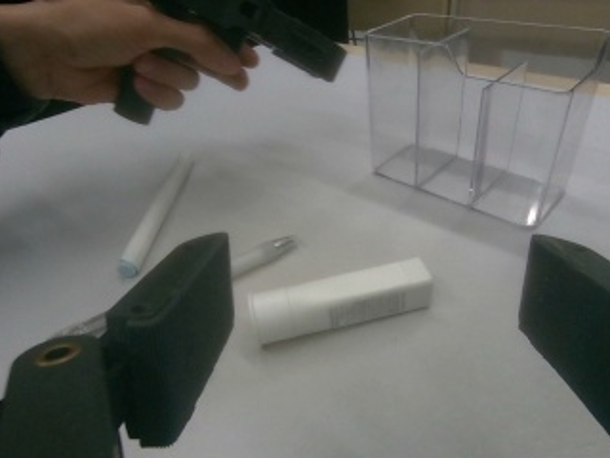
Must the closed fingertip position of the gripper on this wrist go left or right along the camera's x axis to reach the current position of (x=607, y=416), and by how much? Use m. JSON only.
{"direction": "right", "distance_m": 0.037}

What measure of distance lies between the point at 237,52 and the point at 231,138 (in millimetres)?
124

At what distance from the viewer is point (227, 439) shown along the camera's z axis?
0.560 feet

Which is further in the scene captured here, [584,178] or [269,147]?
[269,147]

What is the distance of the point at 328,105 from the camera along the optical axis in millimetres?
436

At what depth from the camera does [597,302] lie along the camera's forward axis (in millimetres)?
72

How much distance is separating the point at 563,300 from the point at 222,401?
0.150 m

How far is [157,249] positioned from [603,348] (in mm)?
258

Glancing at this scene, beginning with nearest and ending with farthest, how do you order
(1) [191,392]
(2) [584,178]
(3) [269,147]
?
(1) [191,392] → (2) [584,178] → (3) [269,147]

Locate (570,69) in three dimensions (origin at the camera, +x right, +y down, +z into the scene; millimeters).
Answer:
(157, -94, 230)

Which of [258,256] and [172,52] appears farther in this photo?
[172,52]

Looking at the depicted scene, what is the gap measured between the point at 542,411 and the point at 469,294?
6.6 centimetres

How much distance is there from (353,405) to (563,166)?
0.183m

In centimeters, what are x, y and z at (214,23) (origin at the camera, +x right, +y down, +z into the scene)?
(-5.8, -13.2, 27.2)

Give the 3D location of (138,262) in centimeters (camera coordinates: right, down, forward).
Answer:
(-10.0, 2.0, 25.8)

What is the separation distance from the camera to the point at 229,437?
0.172 meters

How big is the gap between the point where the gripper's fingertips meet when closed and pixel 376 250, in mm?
139

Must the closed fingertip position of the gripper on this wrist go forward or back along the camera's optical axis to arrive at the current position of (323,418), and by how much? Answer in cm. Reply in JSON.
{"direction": "forward", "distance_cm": 6.0}

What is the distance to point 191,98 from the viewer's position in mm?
502

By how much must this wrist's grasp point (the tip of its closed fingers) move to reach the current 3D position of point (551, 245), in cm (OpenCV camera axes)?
(3.7, -0.3, -2.4)

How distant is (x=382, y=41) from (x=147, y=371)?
0.238 m

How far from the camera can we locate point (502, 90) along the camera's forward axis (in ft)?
0.687

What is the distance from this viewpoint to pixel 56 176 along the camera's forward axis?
14.96 inches

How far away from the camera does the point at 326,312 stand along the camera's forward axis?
0.636ft

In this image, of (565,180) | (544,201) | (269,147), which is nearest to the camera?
(544,201)

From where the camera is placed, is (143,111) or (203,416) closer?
(203,416)

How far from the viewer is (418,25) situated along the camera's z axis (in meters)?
0.283
